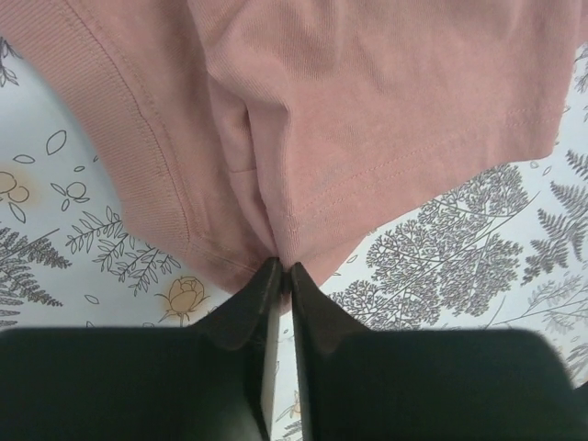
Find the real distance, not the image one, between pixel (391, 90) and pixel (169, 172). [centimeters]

About 9.5 cm.

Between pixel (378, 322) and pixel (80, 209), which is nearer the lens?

Pixel (80, 209).

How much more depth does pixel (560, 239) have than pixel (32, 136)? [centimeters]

About 10.7 cm.

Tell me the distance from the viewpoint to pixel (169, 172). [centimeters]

About 14.0 cm.

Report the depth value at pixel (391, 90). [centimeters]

About 14.5 cm.

